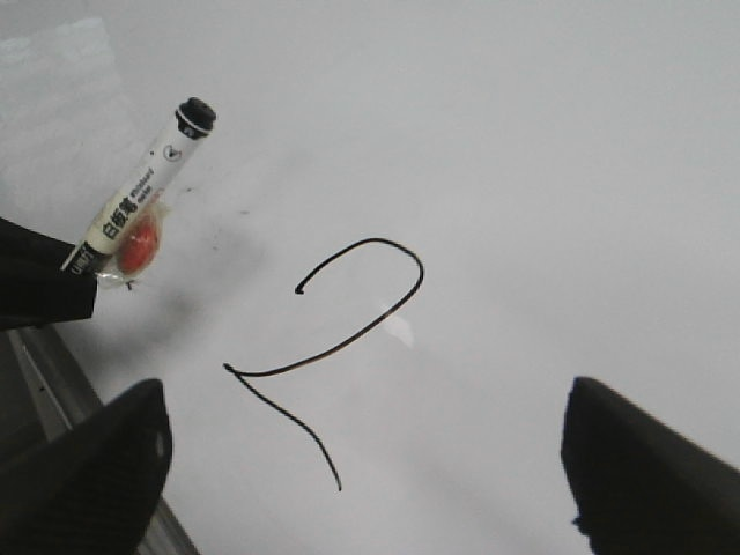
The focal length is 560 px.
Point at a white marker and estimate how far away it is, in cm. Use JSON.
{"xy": [191, 124], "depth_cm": 22.2}
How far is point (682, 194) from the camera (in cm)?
21.7
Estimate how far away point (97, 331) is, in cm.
36.8
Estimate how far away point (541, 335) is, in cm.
23.0
